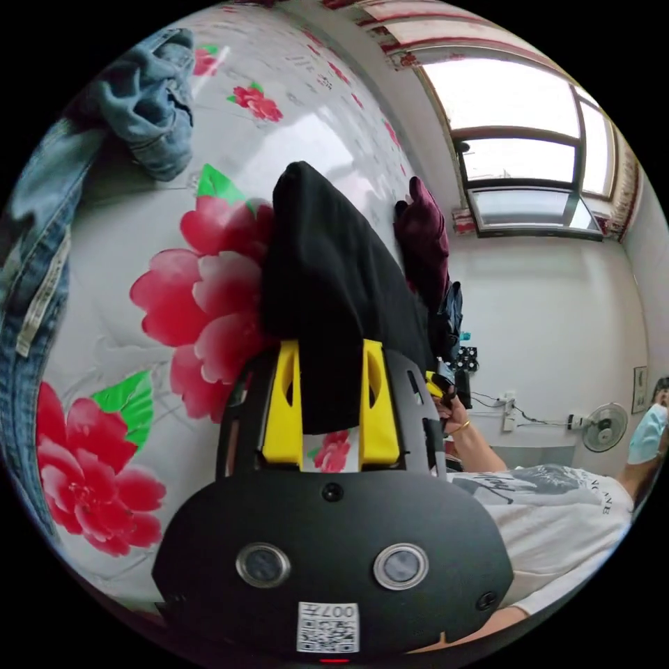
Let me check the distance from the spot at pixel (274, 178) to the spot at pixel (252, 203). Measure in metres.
0.049 metres
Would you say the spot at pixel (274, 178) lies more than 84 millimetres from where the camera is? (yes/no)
yes
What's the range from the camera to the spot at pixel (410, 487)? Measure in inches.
1.8 inches
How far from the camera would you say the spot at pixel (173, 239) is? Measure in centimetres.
9.0 centimetres
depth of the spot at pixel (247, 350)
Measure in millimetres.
139 millimetres
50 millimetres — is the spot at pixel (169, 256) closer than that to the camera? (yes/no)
no
